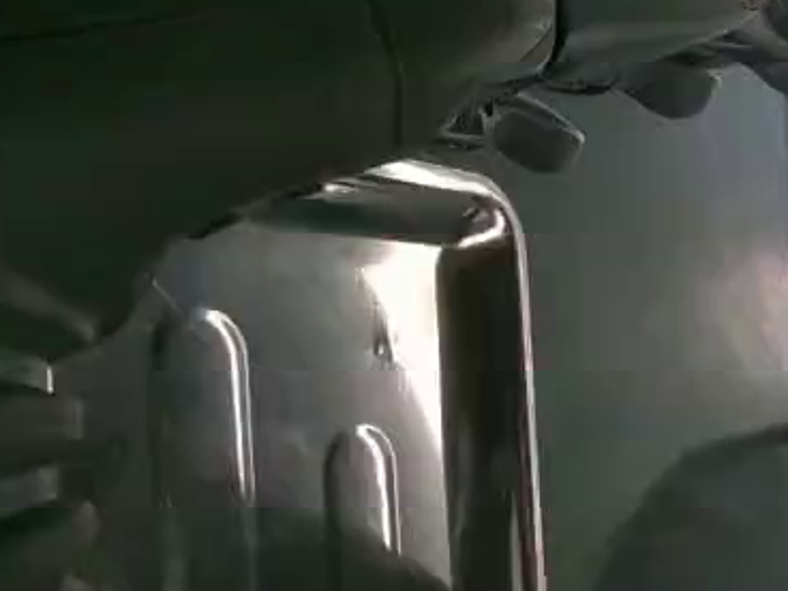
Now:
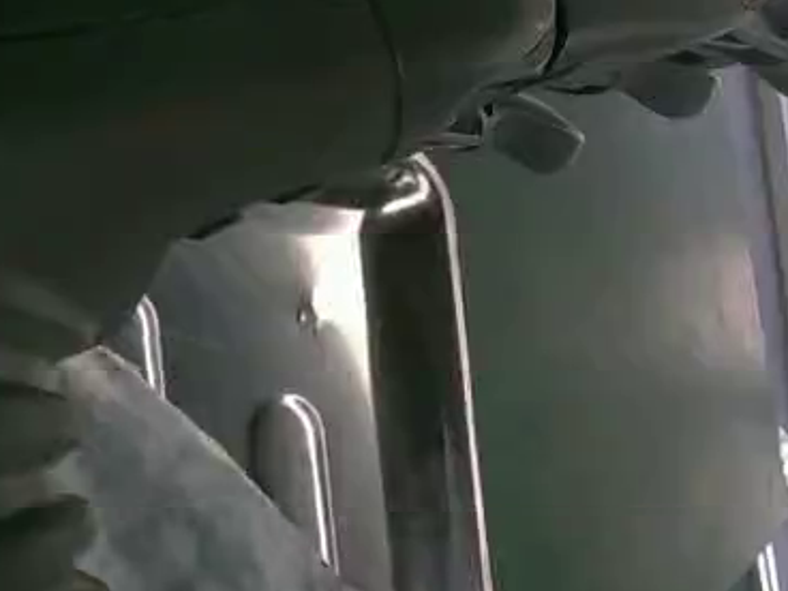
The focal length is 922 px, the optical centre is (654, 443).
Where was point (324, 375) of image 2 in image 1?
[397, 407]
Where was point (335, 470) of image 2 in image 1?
[403, 500]
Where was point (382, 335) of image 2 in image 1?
[454, 367]
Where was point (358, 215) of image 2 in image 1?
[436, 250]
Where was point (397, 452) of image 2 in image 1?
[462, 481]
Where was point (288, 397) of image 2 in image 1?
[361, 427]
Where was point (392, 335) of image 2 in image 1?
[462, 365]
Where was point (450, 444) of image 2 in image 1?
[514, 474]
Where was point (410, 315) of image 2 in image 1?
[479, 346]
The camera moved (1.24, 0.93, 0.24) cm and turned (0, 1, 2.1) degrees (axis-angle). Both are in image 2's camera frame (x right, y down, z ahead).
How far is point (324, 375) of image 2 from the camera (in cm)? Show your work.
In image 1: (397, 407)
Lens distortion: small
Without the rotation = (397, 407) rotated by (0, -1, -2.1) degrees = (378, 417)
Shift in x = 378 - 324 = 54 px
Pixels from centre = 378 - 654 = -276 px
Depth = (focal length * move right - pixels from centre * move ahead) / shift = (922 * 1.24 - (-276) * 0.24) / 54 = (1143.28 - (-66.24)) / 54 = 1209.52 / 54 = 22.4 cm
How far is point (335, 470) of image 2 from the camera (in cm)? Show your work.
In image 1: (403, 500)
Lens distortion: small
Without the rotation = (403, 500) rotated by (0, -1, -2.1) degrees = (388, 510)
Shift in x = 388 - 335 = 53 px
Pixels from centre = 388 - 654 = -266 px
Depth = (focal length * move right - pixels from centre * move ahead) / shift = (922 * 1.24 - (-266) * 0.24) / 53 = (1143.28 - (-63.84)) / 53 = 1207.12 / 53 = 22.8 cm
